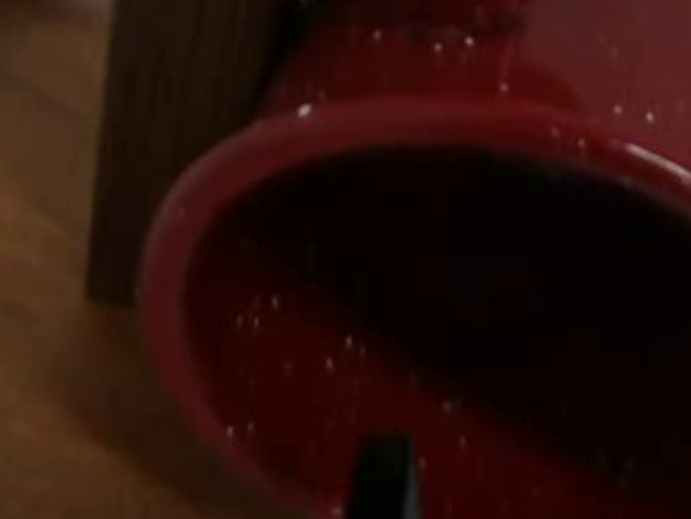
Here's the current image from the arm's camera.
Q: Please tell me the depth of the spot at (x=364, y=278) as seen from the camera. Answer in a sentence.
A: From where the picture was taken, the spot at (x=364, y=278) is about 237 mm away.
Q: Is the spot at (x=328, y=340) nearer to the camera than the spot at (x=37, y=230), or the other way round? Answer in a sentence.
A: When the spot at (x=37, y=230) and the spot at (x=328, y=340) are compared by distance to the camera, the closer is the spot at (x=328, y=340).
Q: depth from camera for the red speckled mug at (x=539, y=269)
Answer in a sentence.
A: The red speckled mug at (x=539, y=269) sits 244 mm from the camera.
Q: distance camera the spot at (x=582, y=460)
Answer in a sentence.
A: Looking through the camera, the spot at (x=582, y=460) is about 221 mm away.
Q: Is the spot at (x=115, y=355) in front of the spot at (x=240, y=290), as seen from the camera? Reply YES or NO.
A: NO
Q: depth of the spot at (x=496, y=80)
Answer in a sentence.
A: Looking through the camera, the spot at (x=496, y=80) is about 163 mm away.
